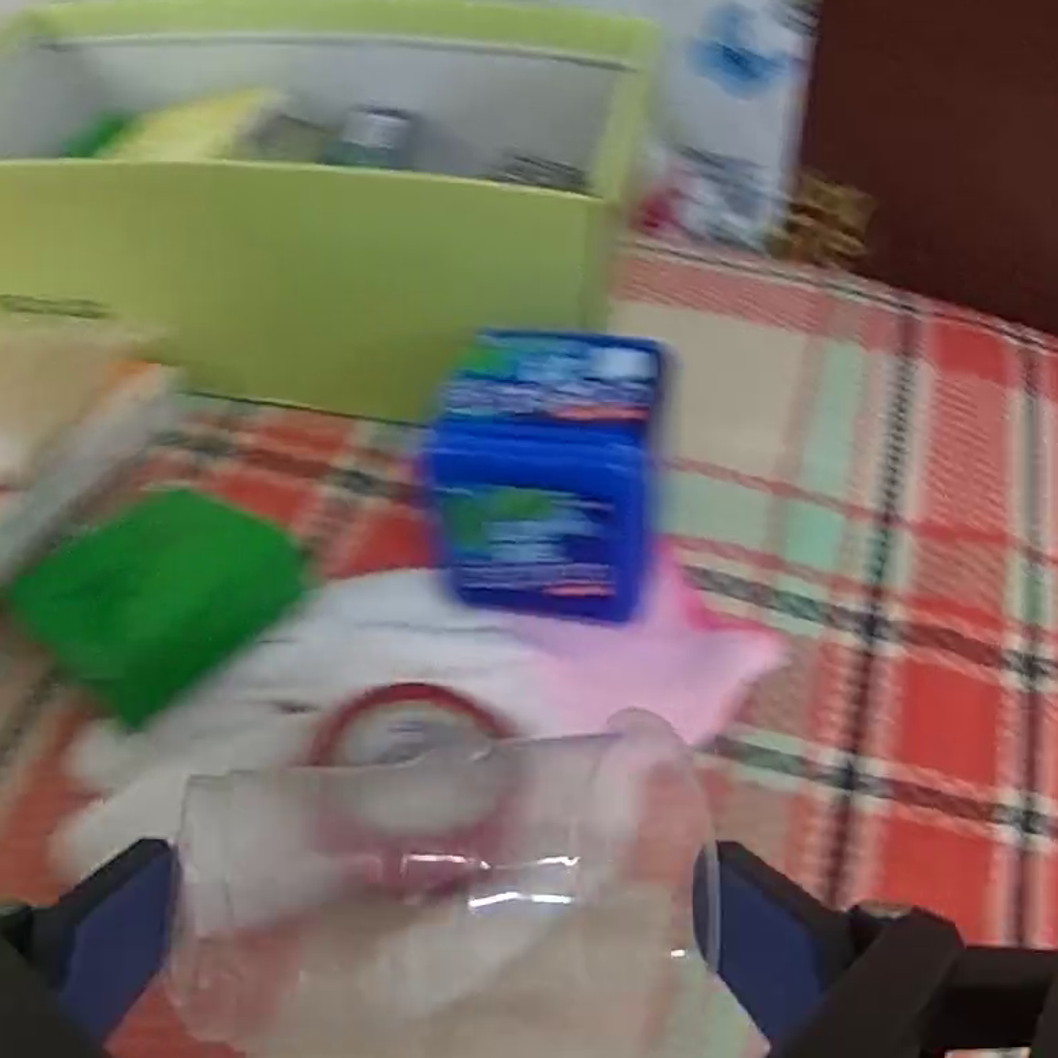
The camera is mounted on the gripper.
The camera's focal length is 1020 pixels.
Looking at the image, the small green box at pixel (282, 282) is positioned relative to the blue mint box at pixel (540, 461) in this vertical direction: up.
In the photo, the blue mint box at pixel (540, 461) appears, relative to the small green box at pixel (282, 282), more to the right.
